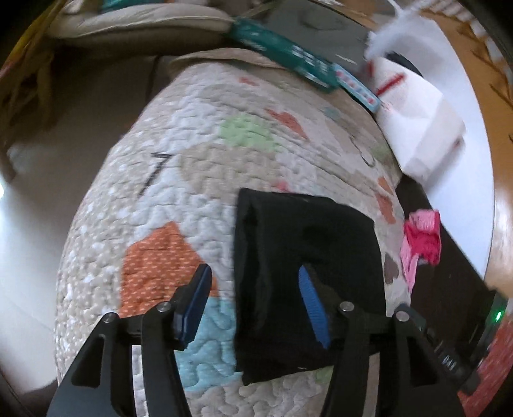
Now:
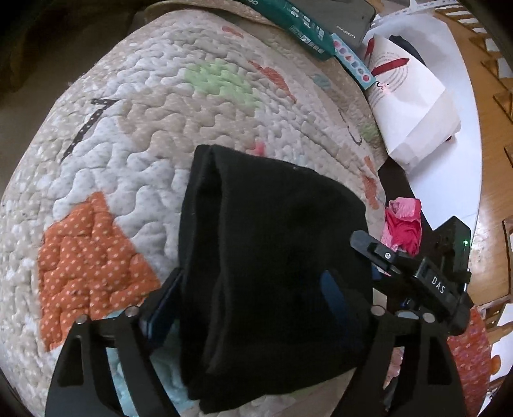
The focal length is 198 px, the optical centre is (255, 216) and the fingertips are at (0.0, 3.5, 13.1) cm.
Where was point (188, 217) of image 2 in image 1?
[238, 239]
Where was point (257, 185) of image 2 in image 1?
[280, 213]
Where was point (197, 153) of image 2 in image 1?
[239, 195]
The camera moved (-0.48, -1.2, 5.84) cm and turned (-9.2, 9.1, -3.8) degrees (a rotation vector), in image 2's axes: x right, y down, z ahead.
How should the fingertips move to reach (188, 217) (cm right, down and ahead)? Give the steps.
Same point in image 1: (238, 239)
Lens distortion: too large to triangulate
Estimated depth ~ 11.5 cm
Right of the camera ~ -4.1 cm
Down from the camera ~ 0.1 cm
Offset = (right, down, depth) - fingertips = (-4.1, 0.1, 11.5) - (0.0, 3.5, 13.1) = (-4.1, -3.4, -1.6) cm
Between the fingers? no
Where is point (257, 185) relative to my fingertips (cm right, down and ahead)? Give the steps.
Same point in image 1: (280, 213)
Lens distortion: small
With the camera's turn undone = (280, 213) rotated by (9.2, -9.1, 3.8) degrees = (250, 182)
Shift in x = 250 - 257 = -7 px, too small to triangulate
Estimated depth ~ 12.3 cm
Right of the camera = (x - centre x) * depth / focal length = (257 - 255) * 12.3 / 198 = 0.1 cm
Down from the camera = (y - centre y) * depth / focal length = (185 - 216) * 12.3 / 198 = -1.9 cm
Offset = (right, down, depth) - fingertips = (0.1, -1.9, 12.3) - (0.0, 3.5, 13.1) = (0.1, -5.4, -0.8) cm
Between the fingers? no
